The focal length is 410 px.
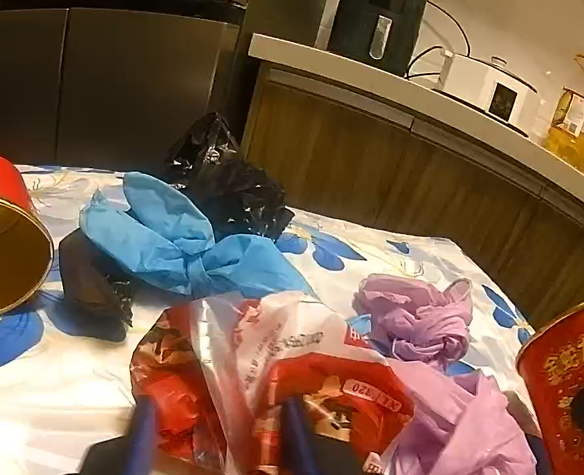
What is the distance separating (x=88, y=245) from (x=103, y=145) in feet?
2.282

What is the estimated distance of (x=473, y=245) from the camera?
800 mm

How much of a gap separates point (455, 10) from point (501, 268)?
820mm

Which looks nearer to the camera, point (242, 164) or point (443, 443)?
point (443, 443)

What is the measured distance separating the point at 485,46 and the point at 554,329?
1.223 m

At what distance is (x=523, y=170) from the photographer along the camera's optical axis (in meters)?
0.720

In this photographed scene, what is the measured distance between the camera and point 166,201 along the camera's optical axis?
0.213m

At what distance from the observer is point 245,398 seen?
0.363 ft

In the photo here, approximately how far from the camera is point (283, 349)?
0.385ft

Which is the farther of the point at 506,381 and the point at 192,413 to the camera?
the point at 506,381

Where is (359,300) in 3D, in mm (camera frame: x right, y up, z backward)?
(43, -39, -260)

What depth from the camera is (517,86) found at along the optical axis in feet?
2.826

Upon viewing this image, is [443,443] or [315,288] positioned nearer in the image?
[443,443]

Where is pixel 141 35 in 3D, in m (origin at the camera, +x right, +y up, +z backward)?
(-0.258, 0.389, -0.672)

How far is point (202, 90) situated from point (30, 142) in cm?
46.6

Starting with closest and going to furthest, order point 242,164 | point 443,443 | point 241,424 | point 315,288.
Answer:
1. point 241,424
2. point 443,443
3. point 242,164
4. point 315,288

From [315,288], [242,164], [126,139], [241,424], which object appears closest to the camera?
[241,424]

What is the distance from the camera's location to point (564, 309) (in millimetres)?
779

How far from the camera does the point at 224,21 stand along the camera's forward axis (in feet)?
2.111

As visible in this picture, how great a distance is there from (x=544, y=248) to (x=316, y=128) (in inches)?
20.76

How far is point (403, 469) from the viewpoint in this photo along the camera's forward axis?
131mm

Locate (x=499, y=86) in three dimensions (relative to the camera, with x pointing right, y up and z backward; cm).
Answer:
(50.7, 37.7, -86.8)
